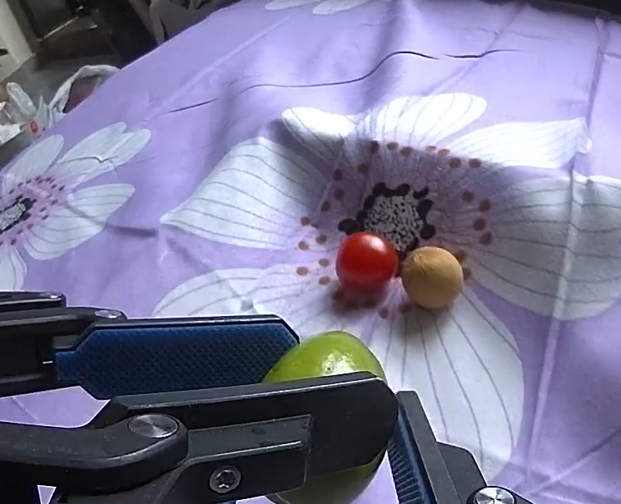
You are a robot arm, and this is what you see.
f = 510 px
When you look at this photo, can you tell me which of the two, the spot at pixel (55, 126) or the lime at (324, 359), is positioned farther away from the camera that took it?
spot at pixel (55, 126)

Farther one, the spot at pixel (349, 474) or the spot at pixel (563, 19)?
spot at pixel (563, 19)

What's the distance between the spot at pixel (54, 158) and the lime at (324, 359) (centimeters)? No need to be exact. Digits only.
40

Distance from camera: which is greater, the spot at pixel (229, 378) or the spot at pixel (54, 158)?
spot at pixel (54, 158)

